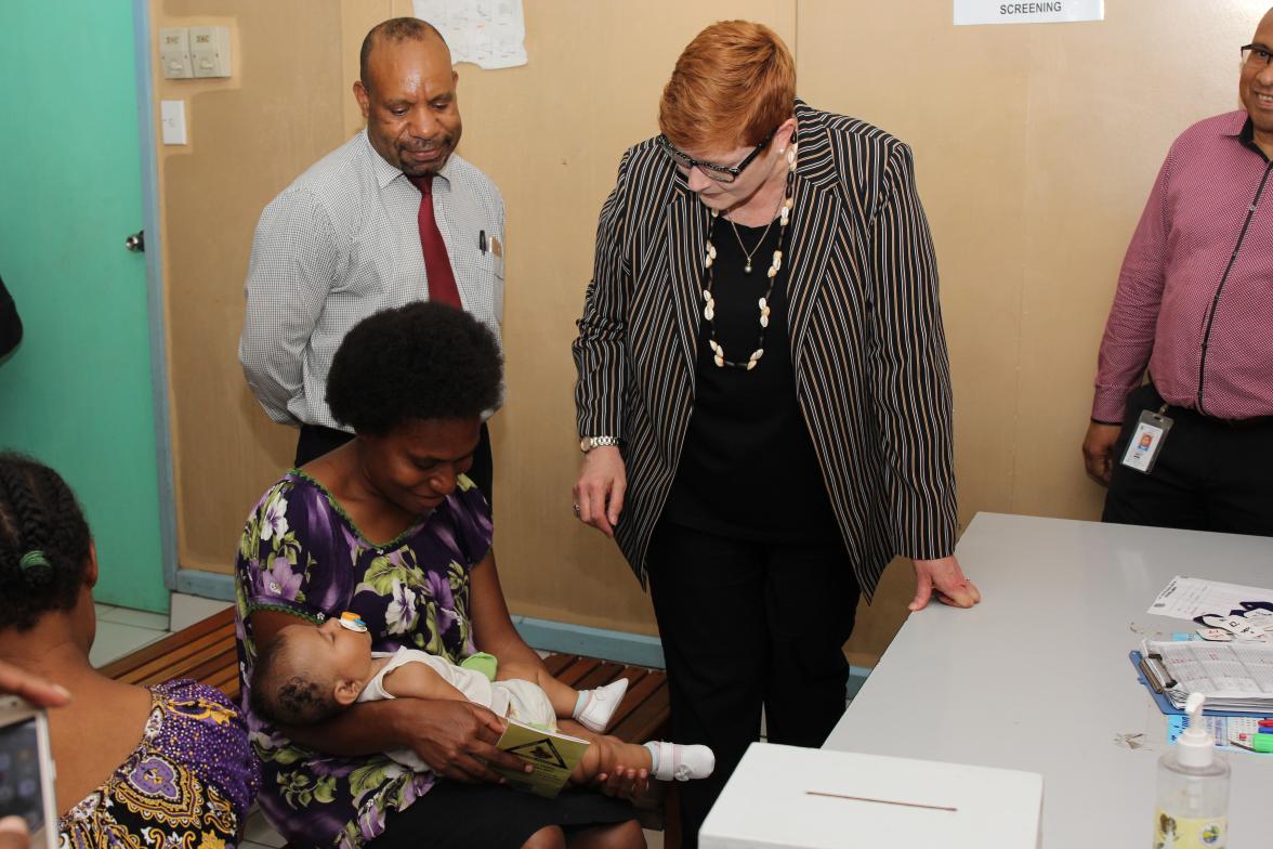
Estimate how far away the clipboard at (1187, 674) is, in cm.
178.1
